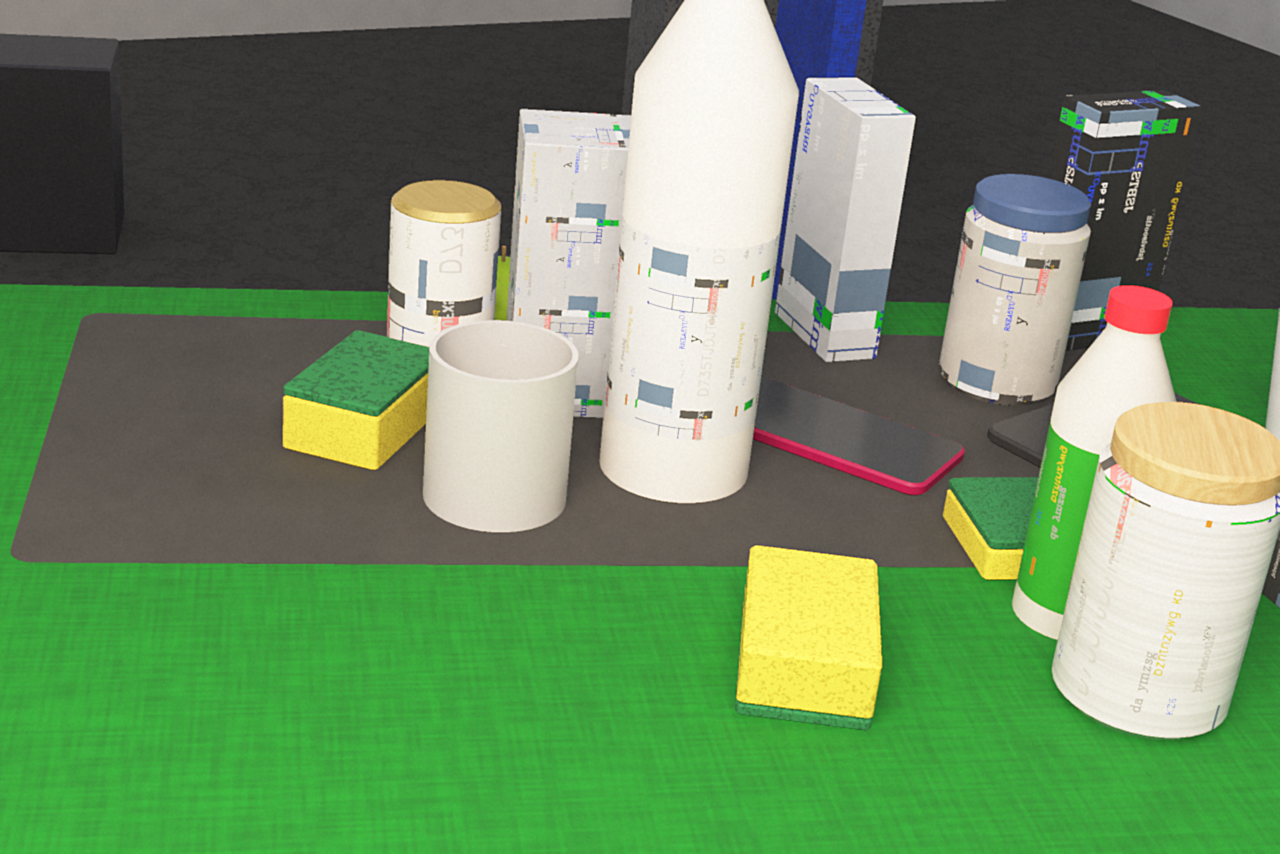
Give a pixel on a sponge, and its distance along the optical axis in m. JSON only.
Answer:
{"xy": [809, 639], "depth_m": 0.871}

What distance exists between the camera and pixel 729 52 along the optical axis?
0.955 meters

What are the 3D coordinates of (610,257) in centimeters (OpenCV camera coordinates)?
(-1.7, -10.0, 109.6)

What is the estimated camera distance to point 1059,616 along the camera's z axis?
0.957 m

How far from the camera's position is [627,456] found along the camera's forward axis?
1056 millimetres

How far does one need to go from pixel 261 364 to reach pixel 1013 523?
1.567ft

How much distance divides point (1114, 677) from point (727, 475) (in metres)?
0.270

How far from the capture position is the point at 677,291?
100.1 cm

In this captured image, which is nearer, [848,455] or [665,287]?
[665,287]

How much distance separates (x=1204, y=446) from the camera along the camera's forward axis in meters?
0.850

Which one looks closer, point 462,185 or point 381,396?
point 381,396

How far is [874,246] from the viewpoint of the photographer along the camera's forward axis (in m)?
1.223

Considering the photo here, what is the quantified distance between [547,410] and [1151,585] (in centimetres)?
32.5

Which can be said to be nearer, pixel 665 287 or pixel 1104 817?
pixel 1104 817

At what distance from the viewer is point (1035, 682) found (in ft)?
3.031

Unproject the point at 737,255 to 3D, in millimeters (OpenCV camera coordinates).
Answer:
(52, -92, 994)

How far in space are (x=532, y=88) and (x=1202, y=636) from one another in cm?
355.8

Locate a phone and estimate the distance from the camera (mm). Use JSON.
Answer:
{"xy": [852, 439], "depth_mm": 1132}

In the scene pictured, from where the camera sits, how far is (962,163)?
13.312 ft
